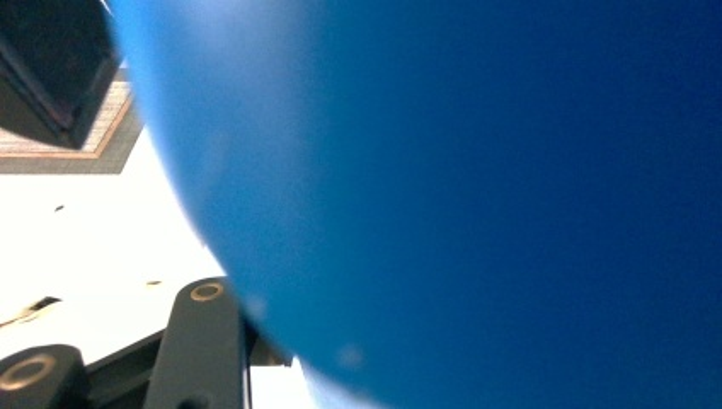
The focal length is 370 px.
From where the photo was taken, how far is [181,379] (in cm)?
6.1

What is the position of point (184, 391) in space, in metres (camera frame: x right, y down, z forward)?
(-0.028, 0.030, 0.058)

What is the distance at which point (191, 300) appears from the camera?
0.261 feet

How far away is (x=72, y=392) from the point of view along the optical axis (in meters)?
0.06

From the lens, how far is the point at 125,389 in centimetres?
6.8

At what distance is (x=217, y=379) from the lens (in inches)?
2.43

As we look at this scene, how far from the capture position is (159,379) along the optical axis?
61mm

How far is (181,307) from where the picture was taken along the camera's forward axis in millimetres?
77

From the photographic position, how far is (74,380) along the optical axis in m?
0.06

